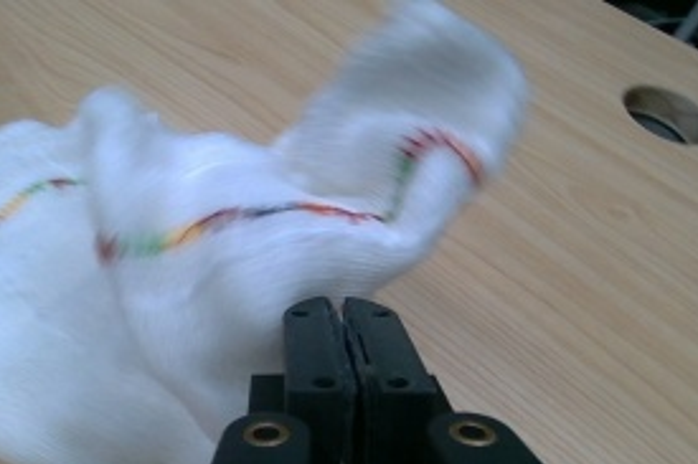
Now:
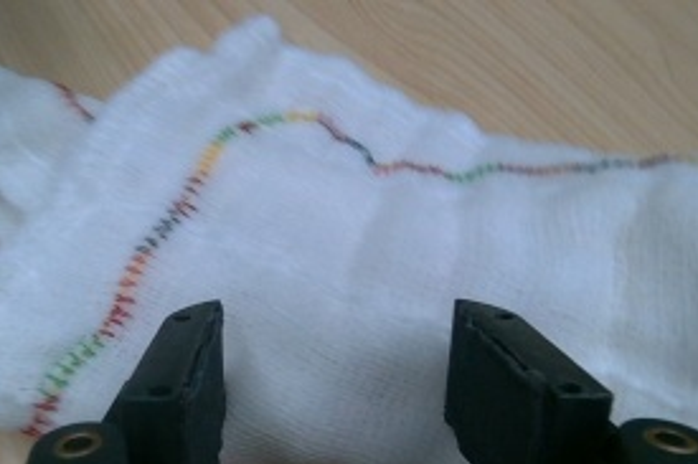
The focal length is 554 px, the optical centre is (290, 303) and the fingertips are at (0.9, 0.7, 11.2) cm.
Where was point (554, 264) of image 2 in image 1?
[124, 297]
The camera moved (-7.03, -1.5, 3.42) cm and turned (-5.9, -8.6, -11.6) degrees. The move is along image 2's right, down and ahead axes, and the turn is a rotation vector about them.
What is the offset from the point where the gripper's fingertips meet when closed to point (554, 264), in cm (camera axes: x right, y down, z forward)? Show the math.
Match in image 1: (124, 297)
Lens distortion: small
Corrected for the turn = (124, 297) rotated by (5.9, 8.6, 11.6) degrees = (220, 217)
Disparity in x = 220 - 554 = -334 px
Pixels from centre = 220 - 290 = -70 px
Depth = (focal length * move right - pixels from centre * move ahead) / disparity = (554 * (-7.03) - (-70) * 3.42) / (-334) = (-3894.62 - (-239.4)) / (-334) = -3655.22 / (-334) = 10.9 cm
Right of the camera = (x - centre x) * depth / focal length = (554 - 290) * 10.9 / 554 = 5.2 cm
Down from the camera = (y - centre y) * depth / focal length = (264 - 303) * 10.9 / 554 = -0.8 cm
Offset = (right, down, depth) - fingertips = (5.2, -0.8, 10.9) - (0.9, 0.7, 11.2) = (4.3, -1.5, -0.3) cm
Would closing now pinch that exact spot? maybe
